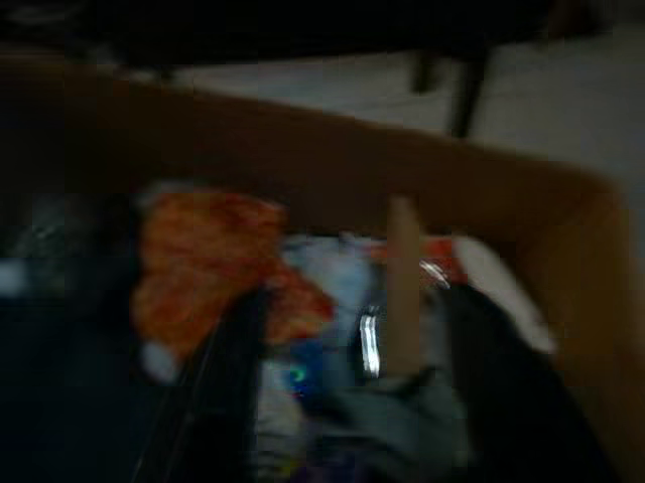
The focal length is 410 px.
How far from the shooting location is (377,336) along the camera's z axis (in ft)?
0.958

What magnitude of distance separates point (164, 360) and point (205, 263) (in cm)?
8.2

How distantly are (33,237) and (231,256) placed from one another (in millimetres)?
221

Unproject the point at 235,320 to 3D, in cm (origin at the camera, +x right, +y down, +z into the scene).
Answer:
(-1.8, 1.8, 8.6)

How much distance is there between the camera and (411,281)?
0.297 meters

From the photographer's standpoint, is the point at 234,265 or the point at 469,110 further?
the point at 469,110

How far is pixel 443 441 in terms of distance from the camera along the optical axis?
24.7cm

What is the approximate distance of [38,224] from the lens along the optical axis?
1.213 feet

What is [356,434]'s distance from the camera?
239 mm

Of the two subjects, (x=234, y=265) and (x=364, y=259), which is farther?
(x=364, y=259)

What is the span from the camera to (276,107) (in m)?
0.284

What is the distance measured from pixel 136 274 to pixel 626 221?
12.33 inches

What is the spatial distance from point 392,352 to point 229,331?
8.64 inches

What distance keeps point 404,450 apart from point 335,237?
7.62 inches

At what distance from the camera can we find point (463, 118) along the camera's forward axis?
35.1cm

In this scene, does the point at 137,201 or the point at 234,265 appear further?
the point at 137,201

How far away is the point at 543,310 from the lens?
29.8 centimetres

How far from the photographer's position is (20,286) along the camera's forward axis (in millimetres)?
290

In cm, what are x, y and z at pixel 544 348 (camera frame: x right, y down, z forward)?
(14.8, 7.5, 27.4)

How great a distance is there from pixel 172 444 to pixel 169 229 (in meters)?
0.235

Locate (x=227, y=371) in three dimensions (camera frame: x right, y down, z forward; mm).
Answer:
(-17, 24, 73)
